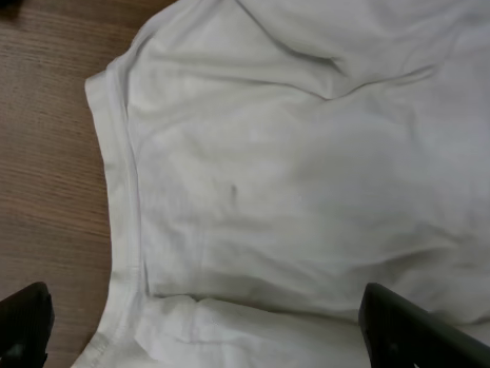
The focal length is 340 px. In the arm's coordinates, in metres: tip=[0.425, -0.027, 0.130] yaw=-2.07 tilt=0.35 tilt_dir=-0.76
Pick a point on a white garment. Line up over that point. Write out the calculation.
White garment: pixel (319, 116)
Going straight down, the gripper lands at: (187, 203)
Gap right in the image ≈ 0.090 m
Gap up in the image ≈ 0.060 m
Image right, in the arm's axes = (cos(yaw), sin(yaw)) = (cos(-2.07), sin(-2.07)) = (-0.479, -0.878)
Image up, in the arm's axes = (-sin(yaw), cos(yaw)) = (0.878, -0.479)
Move = gap right · image right + gap up · image up = 0.090 · (-0.479, -0.878) + 0.060 · (0.878, -0.479) = (0.010, -0.108) m
New position = tip + move = (0.425, -0.027) + (0.010, -0.108) = (0.435, -0.135) m
Distance to move = √(0.010² + (-0.108)²) = 0.108 m
Lined up already (within 0.02 m)? 0.108 ≥ 0.02, so no
